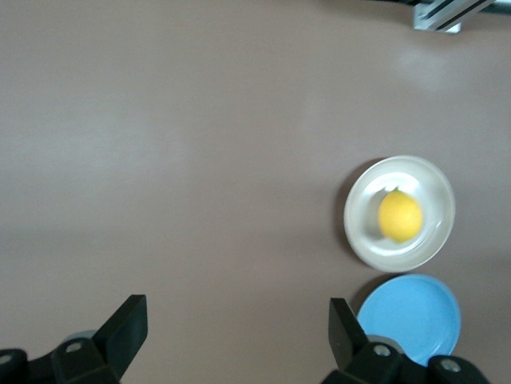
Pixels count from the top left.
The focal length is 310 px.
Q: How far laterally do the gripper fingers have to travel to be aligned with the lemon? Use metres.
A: Right 0.235 m
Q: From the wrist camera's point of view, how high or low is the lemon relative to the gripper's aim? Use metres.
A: Up 0.007 m
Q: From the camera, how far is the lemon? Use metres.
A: Around 0.489 m
